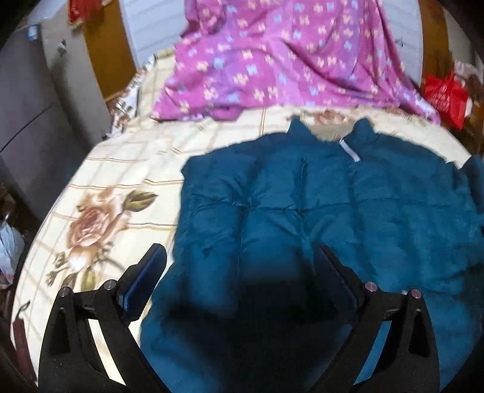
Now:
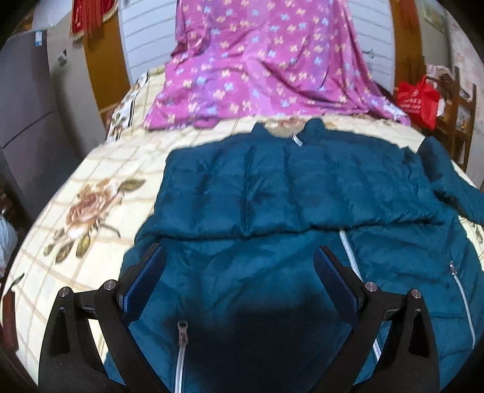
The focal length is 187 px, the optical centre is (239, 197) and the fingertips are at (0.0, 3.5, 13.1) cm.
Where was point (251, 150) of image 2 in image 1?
[302, 165]
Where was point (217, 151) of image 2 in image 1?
[253, 165]
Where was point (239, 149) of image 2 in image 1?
[284, 163]
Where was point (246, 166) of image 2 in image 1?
[299, 194]
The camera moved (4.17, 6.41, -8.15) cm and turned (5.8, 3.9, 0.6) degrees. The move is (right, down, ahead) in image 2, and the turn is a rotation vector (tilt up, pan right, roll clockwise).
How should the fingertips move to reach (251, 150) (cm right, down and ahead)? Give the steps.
Same point in image 1: (302, 165)
Lens distortion: small
Corrected for the turn = (302, 165) rotated by (-5.8, -3.9, -0.6) degrees = (287, 184)
Disparity in x = 287 - 251 = 36 px
Pixels from centre = 287 - 239 = 48 px
Depth = (focal length * move right - pixels from centre * move ahead) / disparity = (187 * 4.17 - 48 * (-8.15)) / 36 = (779.79 - (-391.2)) / 36 = 1170.99 / 36 = 32.5 cm
Right of the camera ~ 2.1 cm
Down from the camera ~ -8.5 cm
From the fingertips = (right, down, depth) - fingertips = (2.1, -8.5, 32.5) - (0.0, 3.5, 13.1) = (2.1, -12.0, 19.4) cm
Between the fingers? no
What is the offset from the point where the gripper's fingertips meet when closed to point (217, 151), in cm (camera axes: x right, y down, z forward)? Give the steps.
Same point in image 1: (253, 165)
Lens distortion: small
Corrected for the turn = (253, 165) rotated by (-5.8, -3.9, -0.6) degrees = (240, 184)
Disparity in y = 184 - 151 = 33 px
Pixels from centre = 184 - 197 = -13 px
Depth = (focal length * move down - pixels from centre * move ahead) / disparity = (187 * 6.41 - (-13) * (-8.15)) / 33 = (1198.67 - 105.95) / 33 = 1092.72 / 33 = 33.1 cm
Right of the camera ~ -4.1 cm
Down from the camera ~ -8.3 cm
From the fingertips = (right, down, depth) - fingertips = (-4.1, -8.3, 33.1) - (0.0, 3.5, 13.1) = (-4.1, -11.8, 20.0) cm
Between the fingers? no
